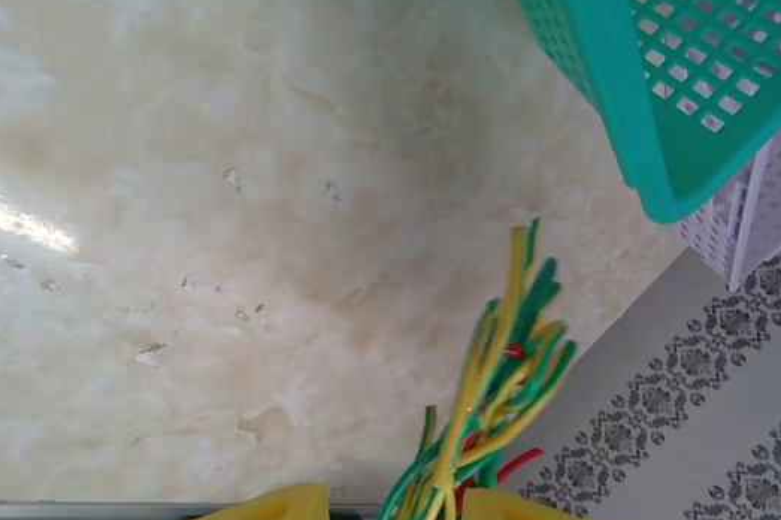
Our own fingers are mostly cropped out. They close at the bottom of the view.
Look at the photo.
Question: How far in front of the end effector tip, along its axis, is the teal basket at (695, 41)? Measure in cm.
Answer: around 22.6 cm

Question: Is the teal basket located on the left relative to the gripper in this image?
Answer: nope

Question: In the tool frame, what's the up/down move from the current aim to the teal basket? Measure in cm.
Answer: up by 6.1 cm

